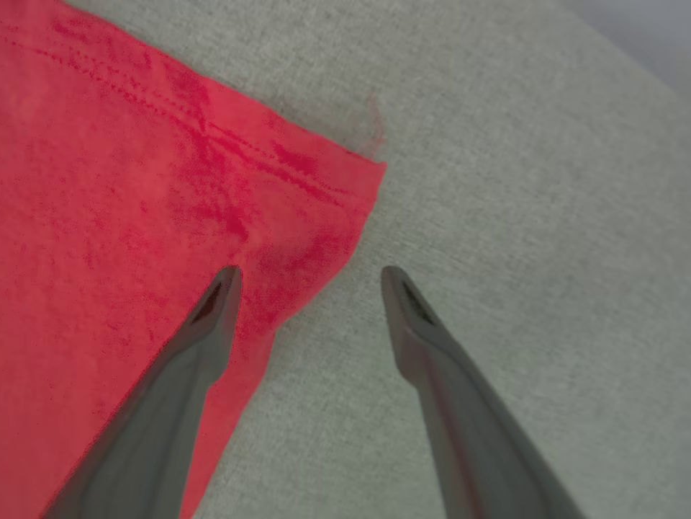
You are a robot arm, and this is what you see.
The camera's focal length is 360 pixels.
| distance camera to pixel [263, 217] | 11.0 cm. |
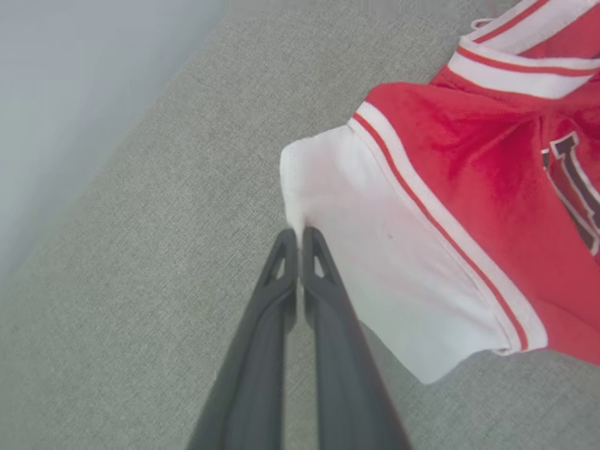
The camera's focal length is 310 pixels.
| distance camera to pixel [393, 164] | 16.9 cm. |
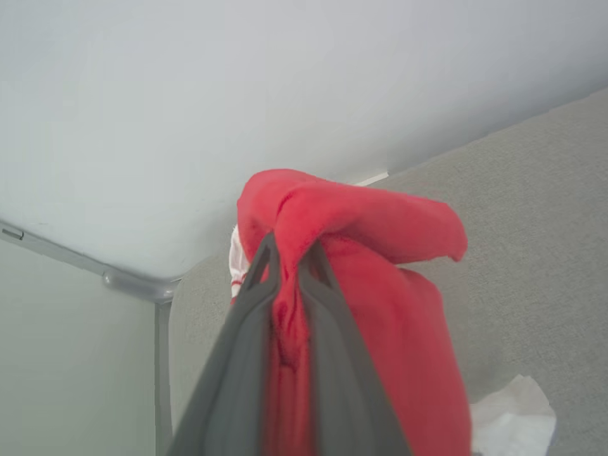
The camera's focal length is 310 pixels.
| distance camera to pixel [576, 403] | 27.9 cm. |
